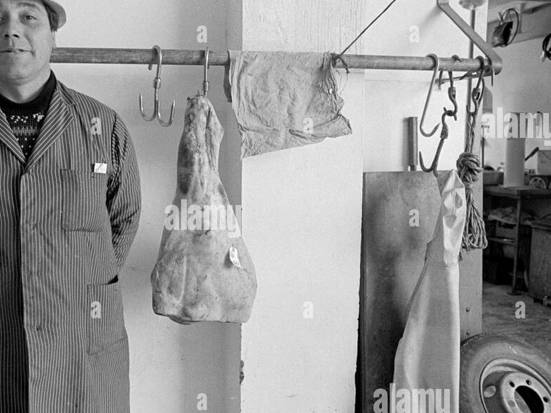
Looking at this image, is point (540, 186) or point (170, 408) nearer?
point (170, 408)

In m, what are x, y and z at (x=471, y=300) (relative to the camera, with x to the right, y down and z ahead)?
(0.71, 0.35, 2.46)

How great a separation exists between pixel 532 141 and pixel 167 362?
4.80 metres

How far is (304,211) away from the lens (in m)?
2.08

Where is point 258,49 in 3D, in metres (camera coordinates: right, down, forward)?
(-0.06, -0.47, 2.00)

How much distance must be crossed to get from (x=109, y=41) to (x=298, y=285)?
959 millimetres

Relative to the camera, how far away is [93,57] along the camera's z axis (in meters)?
1.69

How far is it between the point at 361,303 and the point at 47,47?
129cm

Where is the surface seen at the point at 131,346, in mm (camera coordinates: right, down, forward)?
(-474, 460, 2073)

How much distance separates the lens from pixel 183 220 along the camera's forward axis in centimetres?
177

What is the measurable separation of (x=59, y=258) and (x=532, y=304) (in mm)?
3566

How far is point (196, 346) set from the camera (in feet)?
7.08

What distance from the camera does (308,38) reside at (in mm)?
2044

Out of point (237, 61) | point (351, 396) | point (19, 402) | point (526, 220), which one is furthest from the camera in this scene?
point (526, 220)

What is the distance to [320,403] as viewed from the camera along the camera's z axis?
2.13 metres

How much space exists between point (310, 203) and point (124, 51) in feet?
2.45

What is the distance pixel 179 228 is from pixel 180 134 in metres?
0.43

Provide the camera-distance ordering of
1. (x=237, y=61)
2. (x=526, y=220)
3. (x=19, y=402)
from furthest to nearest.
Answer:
1. (x=526, y=220)
2. (x=237, y=61)
3. (x=19, y=402)

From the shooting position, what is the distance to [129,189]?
1.64 metres

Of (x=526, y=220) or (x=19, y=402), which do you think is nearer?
(x=19, y=402)

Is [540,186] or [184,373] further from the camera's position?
[540,186]

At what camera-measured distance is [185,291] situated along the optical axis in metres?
1.75

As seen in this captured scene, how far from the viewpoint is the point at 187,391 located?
84.9 inches
